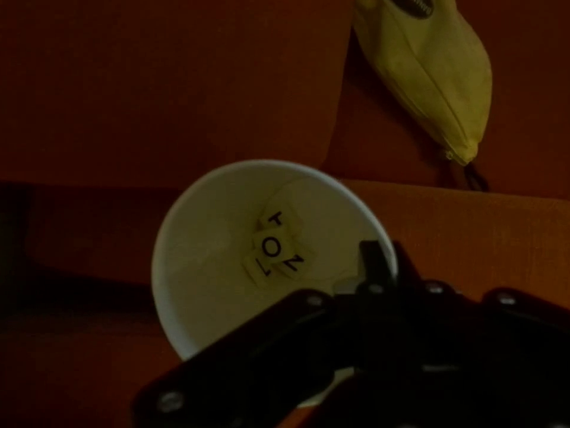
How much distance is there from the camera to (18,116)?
0.145 meters

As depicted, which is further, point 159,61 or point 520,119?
point 520,119

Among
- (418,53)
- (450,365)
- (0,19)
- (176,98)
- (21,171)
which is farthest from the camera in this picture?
(418,53)

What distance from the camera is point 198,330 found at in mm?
177

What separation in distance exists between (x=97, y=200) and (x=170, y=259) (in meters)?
0.152

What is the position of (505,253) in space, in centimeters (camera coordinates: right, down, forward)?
(12.8, 2.3, 24.7)

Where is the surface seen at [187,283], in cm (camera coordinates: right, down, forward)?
(-4.0, 2.9, 18.2)

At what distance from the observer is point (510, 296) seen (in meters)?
0.117

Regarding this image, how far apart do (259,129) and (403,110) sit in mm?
236

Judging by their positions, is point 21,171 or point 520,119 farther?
point 520,119

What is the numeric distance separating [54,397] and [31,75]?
0.838ft

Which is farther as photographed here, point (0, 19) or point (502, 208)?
point (502, 208)

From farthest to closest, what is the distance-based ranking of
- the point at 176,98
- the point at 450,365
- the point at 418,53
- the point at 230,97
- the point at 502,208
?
the point at 418,53
the point at 502,208
the point at 230,97
the point at 176,98
the point at 450,365

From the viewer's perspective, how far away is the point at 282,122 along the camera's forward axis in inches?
10.56

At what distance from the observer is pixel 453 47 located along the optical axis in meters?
0.385

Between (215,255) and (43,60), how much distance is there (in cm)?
9.6

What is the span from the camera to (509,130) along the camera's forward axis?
16.56 inches

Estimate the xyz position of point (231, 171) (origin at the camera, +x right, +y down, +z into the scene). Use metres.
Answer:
(-0.019, -0.015, 0.159)

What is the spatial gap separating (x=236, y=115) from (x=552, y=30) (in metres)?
0.363

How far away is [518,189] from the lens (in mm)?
424

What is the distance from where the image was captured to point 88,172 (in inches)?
7.11

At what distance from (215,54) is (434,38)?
0.876 ft

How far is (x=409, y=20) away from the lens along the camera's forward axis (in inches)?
15.41
